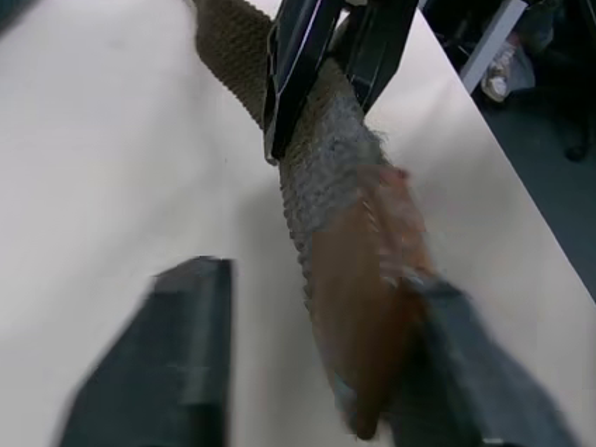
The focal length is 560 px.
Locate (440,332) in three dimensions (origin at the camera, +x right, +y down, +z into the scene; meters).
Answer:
(0.017, 0.013, 0.068)

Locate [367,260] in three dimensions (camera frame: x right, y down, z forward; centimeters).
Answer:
(0.9, 0.5, 7.7)

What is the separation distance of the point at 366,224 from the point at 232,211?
13.1 centimetres

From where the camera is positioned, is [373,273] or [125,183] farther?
[125,183]

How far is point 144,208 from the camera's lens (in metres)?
0.195

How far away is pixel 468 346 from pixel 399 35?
0.116m

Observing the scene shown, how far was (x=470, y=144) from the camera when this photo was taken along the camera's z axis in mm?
317

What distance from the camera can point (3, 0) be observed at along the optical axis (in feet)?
0.826

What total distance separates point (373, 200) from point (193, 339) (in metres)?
0.033

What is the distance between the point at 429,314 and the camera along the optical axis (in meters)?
0.069

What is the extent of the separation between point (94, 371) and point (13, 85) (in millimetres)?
206

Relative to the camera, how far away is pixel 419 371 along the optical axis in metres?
0.069

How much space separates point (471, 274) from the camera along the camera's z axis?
231mm

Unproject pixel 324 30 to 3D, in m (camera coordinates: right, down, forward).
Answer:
(0.006, -0.048, 0.141)

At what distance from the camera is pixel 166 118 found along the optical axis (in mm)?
240

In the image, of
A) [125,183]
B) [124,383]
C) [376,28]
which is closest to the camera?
[124,383]

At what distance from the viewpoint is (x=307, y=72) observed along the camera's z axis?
0.142 m

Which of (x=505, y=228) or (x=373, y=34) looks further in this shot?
(x=505, y=228)

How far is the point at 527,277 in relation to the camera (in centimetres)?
24.2

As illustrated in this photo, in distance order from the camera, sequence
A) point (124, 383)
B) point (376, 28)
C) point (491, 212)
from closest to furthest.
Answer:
point (124, 383)
point (376, 28)
point (491, 212)

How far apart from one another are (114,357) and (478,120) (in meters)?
0.316

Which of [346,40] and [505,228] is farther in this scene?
[505,228]

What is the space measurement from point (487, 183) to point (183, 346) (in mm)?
252
